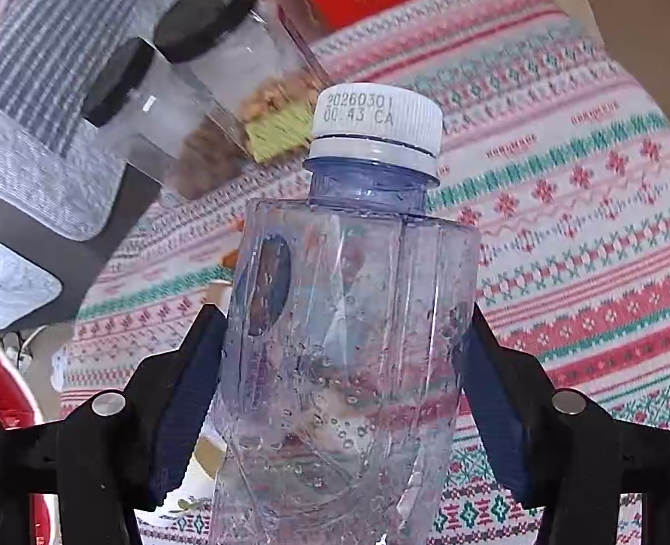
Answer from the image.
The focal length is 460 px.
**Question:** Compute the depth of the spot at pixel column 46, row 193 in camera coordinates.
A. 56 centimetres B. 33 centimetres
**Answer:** A

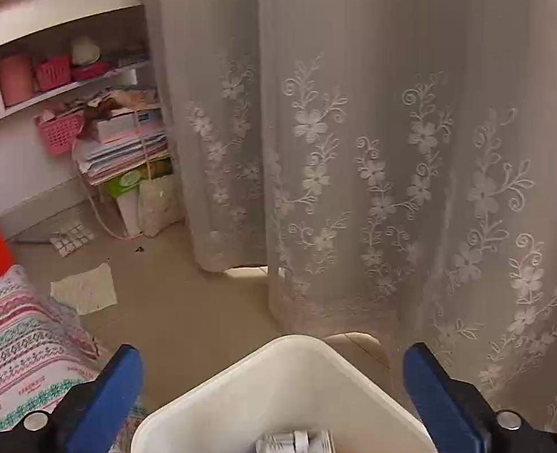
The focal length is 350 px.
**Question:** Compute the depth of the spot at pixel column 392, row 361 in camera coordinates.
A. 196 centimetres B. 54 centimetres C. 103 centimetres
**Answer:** B

